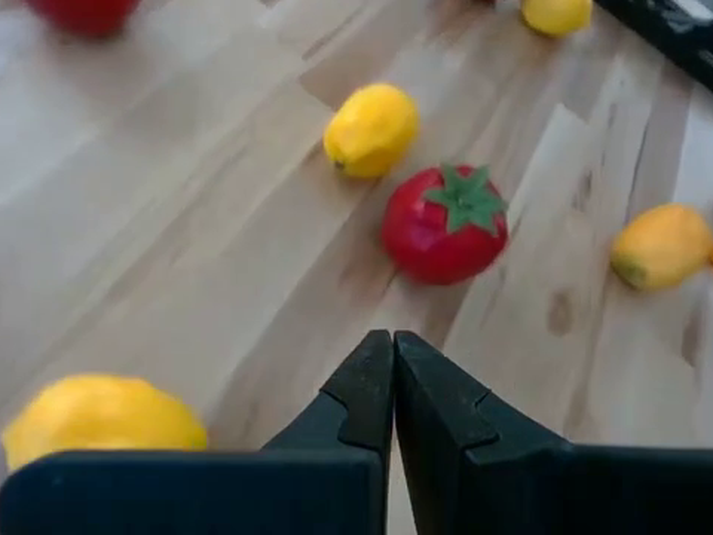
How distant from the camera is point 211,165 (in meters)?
0.272

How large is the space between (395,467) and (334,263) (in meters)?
0.112

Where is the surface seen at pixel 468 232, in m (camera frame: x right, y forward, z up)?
(0.055, 0.238, 0.017)

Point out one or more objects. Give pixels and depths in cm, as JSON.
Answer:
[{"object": "yellow fruit", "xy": [104, 424], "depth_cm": 16.4}]

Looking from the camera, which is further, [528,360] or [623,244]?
[623,244]

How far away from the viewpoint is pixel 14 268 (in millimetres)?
213

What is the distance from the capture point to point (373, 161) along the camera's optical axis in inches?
10.90

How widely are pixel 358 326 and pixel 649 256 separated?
0.208 metres

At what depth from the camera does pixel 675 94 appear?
506 mm

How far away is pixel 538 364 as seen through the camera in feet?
0.969

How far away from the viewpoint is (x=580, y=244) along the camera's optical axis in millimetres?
355

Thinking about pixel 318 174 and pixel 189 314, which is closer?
pixel 189 314

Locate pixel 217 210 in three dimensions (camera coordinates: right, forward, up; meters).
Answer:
(-0.076, 0.262, 0.031)

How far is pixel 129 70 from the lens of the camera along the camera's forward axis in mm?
278

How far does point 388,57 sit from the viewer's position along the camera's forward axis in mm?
366

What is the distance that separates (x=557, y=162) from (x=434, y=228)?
202 mm

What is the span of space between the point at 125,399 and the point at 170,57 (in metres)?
0.215

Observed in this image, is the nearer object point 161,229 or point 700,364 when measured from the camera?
point 161,229
